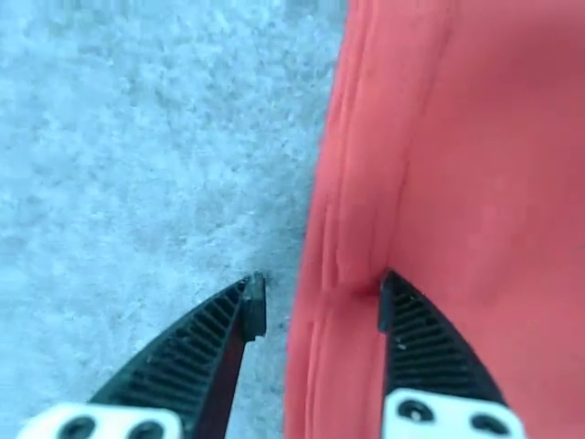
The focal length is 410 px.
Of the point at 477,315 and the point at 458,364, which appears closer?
the point at 458,364

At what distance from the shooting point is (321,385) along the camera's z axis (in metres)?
0.137

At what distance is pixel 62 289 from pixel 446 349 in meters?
0.113

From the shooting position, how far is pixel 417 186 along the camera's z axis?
117mm

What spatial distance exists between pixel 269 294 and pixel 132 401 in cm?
5.7

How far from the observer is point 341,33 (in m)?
0.102

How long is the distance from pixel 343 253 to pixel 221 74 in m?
0.060

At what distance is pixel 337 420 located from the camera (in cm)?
14.2

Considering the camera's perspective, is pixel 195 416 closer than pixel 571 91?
Yes

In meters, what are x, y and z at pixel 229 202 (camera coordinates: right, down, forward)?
(-0.018, -0.005, 0.119)

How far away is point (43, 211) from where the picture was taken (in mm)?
120

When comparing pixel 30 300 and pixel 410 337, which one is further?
pixel 30 300

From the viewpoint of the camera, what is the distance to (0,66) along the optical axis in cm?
10.6

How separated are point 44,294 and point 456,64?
0.137 metres

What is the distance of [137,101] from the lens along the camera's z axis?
10.9 centimetres

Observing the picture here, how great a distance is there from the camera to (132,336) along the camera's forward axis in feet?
0.448

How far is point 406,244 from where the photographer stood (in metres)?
0.123

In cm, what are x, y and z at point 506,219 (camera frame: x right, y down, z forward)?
(6.2, 0.0, 12.0)

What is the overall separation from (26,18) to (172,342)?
87 mm

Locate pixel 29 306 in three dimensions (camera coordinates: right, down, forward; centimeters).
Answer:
(-8.3, 2.8, 13.2)
